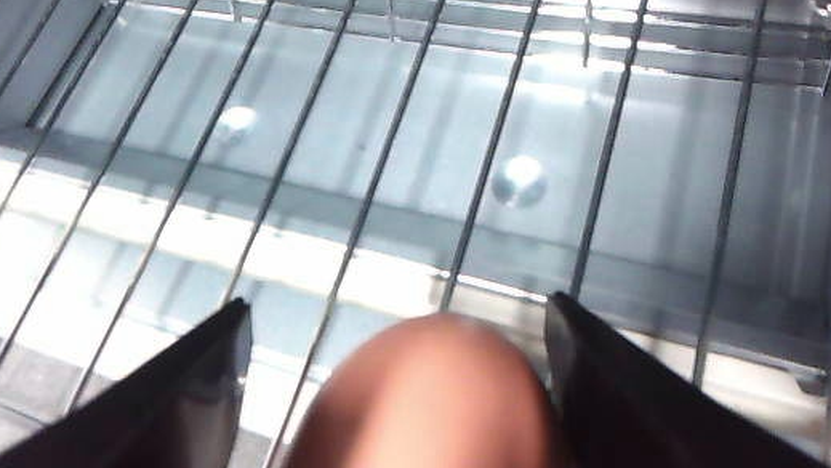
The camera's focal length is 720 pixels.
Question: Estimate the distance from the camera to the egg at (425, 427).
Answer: about 4 in

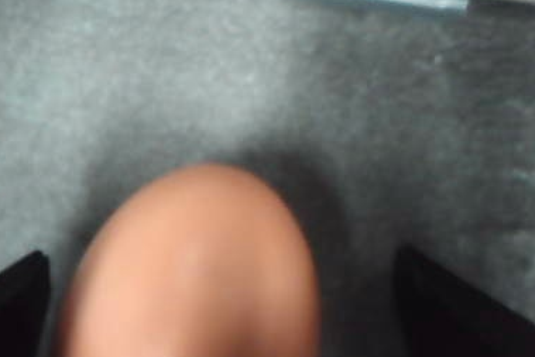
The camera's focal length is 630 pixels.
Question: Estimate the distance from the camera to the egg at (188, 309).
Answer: about 4 in

